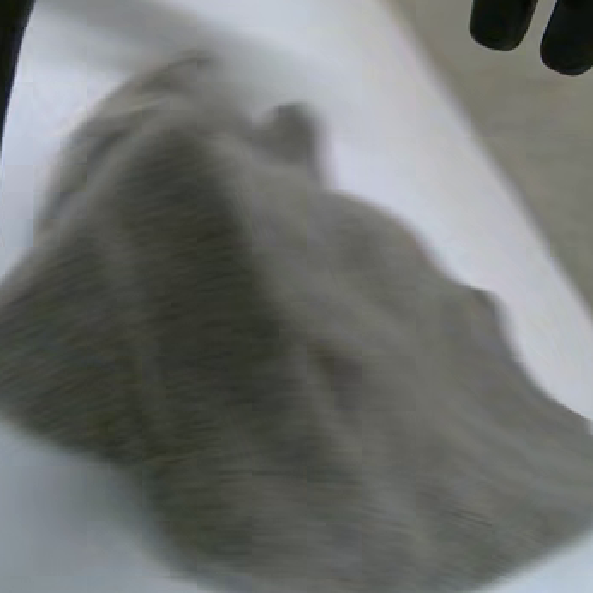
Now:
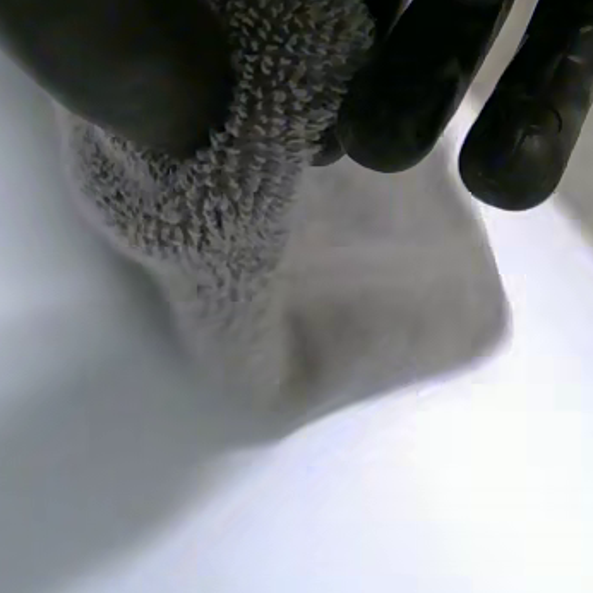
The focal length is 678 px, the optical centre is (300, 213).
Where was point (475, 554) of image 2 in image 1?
out of view
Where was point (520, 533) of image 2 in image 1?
out of view
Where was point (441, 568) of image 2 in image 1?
out of view
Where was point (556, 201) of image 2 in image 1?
out of view
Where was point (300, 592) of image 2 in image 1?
out of view
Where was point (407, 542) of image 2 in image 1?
out of view
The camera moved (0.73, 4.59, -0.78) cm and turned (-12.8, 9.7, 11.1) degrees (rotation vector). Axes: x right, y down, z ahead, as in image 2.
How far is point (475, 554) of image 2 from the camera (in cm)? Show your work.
Match in image 1: out of view, so can't triangulate
Depth: about 33.3 cm
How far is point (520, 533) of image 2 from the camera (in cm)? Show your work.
Match in image 1: out of view, so can't triangulate
Depth: about 35.9 cm
